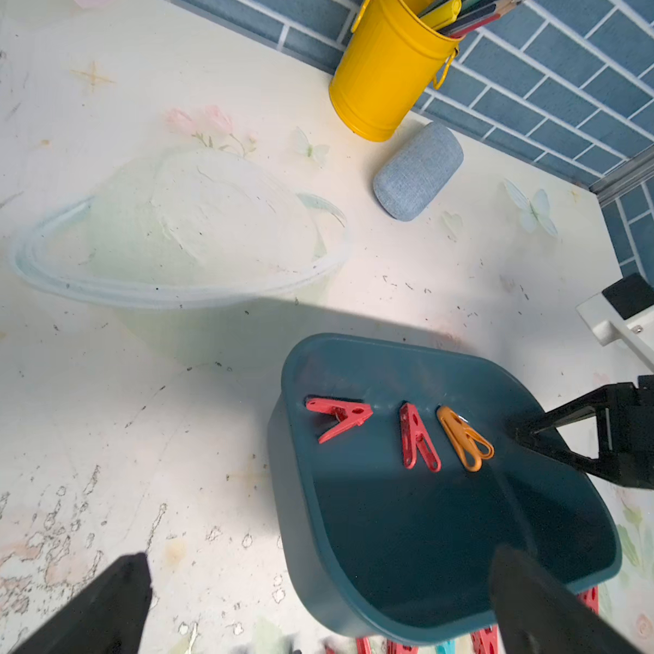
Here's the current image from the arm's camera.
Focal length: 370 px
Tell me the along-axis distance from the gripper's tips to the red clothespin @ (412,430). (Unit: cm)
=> 17.4 cm.
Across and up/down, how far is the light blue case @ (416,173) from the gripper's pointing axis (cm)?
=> Right by 10.3 cm / up by 6.7 cm.
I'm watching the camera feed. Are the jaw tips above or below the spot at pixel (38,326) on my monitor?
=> Below.
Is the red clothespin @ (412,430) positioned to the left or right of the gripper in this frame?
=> Right.
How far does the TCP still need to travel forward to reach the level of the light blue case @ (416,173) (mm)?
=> 365 mm.
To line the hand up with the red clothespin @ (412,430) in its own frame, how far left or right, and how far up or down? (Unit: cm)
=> Right by 7.5 cm / down by 10.1 cm.
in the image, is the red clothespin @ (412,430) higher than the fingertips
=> Yes.
